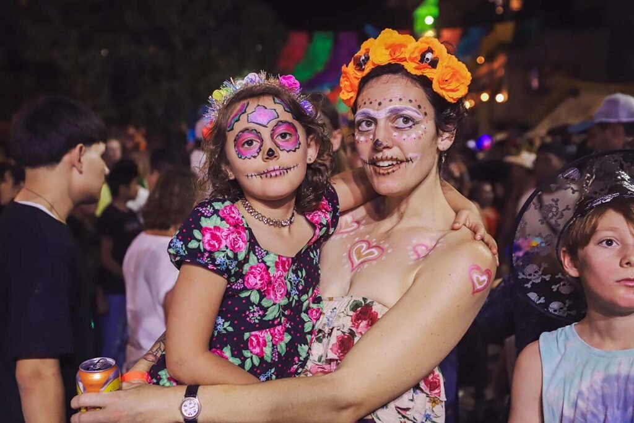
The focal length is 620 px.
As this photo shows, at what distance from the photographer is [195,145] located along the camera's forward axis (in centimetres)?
738

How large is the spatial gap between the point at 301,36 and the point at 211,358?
64.2 feet

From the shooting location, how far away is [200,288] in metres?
2.05

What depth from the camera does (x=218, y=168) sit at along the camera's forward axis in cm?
239

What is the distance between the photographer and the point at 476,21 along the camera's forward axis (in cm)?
1625

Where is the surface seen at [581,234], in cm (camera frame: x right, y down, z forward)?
(86, 7, 203)

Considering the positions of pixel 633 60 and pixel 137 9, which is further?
pixel 137 9

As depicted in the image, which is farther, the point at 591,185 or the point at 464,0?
the point at 464,0

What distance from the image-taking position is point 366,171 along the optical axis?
7.97 ft

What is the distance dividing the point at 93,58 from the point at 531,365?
15.6 metres

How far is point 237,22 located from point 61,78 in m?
5.23

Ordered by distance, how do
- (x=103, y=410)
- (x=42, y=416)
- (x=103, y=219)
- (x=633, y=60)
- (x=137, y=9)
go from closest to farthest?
1. (x=103, y=410)
2. (x=42, y=416)
3. (x=103, y=219)
4. (x=633, y=60)
5. (x=137, y=9)

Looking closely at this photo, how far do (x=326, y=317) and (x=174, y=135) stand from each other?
10558mm

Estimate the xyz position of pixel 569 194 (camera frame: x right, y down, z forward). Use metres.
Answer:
(0.86, -0.06, 2.12)

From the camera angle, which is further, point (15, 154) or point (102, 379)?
point (15, 154)

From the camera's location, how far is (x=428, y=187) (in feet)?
8.20

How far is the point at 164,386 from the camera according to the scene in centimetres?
211

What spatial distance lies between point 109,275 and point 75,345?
2710 mm

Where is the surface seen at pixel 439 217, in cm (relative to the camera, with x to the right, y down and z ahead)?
(49, 2, 246)

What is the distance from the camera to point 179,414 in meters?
2.02

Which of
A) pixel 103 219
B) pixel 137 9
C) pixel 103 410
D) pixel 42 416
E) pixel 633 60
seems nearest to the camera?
pixel 103 410

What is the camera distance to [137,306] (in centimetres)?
418

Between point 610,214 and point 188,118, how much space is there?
1616 cm
